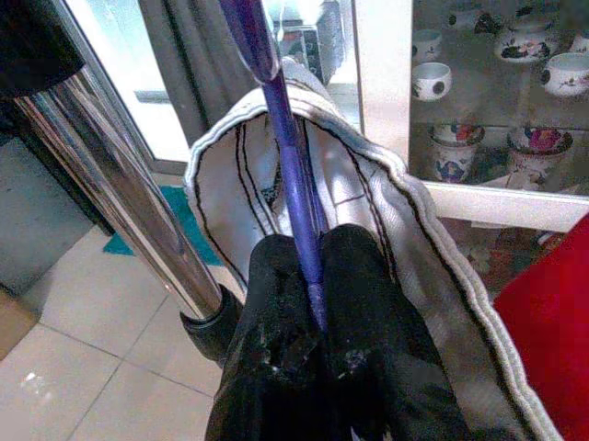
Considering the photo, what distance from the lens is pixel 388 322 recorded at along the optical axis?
0.201 ft

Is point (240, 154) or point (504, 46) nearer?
point (240, 154)

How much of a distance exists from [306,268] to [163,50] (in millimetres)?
870

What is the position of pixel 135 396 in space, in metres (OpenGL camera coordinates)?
(-0.385, -0.427, -0.892)

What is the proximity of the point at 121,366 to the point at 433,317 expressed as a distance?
1050 millimetres

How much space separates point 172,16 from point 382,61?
1.695ft

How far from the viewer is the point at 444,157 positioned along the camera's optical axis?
1.748ft

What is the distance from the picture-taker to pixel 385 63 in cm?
42.9

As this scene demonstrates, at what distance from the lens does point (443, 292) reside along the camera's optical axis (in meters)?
0.084

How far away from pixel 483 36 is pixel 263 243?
47.2cm

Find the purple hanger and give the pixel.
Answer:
(296, 197)

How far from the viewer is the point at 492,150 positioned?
516 millimetres

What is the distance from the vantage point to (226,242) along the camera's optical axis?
137 millimetres

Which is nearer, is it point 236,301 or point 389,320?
point 389,320

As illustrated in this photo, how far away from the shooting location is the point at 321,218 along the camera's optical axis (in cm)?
12.1

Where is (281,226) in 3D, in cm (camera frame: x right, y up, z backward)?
(-0.6, -0.3, -13.7)

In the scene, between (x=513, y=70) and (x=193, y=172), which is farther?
(x=513, y=70)

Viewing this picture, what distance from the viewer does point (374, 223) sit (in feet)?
0.344
